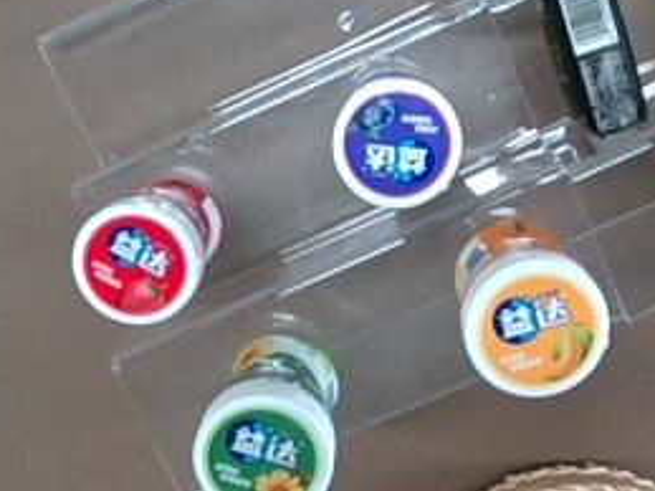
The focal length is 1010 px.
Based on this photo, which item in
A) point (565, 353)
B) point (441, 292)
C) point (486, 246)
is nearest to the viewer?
point (565, 353)

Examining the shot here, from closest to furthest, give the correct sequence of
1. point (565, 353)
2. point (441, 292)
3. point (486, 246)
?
point (565, 353)
point (486, 246)
point (441, 292)

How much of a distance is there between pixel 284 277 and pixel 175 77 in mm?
129

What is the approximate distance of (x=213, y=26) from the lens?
56.5cm

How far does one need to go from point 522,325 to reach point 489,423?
0.810 feet

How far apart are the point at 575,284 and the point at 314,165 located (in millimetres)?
245

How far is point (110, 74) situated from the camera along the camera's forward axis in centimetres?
57.4

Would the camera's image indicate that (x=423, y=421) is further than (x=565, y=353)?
Yes

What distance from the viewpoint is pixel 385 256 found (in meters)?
0.538

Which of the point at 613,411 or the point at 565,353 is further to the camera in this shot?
the point at 613,411

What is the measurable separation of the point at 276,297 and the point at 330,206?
0.098 m

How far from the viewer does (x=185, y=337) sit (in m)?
0.529

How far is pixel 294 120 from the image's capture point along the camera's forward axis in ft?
1.881

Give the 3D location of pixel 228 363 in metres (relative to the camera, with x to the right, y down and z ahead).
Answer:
(-0.050, 0.060, 0.515)

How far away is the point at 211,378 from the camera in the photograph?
52.9cm

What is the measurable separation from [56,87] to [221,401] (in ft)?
0.854

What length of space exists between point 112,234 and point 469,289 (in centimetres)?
14.9

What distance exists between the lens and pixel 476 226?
1.727ft

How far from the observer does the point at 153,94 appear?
0.574 metres

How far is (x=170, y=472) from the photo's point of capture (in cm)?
59.3

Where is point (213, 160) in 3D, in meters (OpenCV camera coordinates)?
(-0.065, -0.049, 0.581)

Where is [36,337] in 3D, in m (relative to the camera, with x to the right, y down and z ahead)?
(-0.174, 0.056, 0.613)

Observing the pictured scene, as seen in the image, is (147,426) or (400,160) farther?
(147,426)
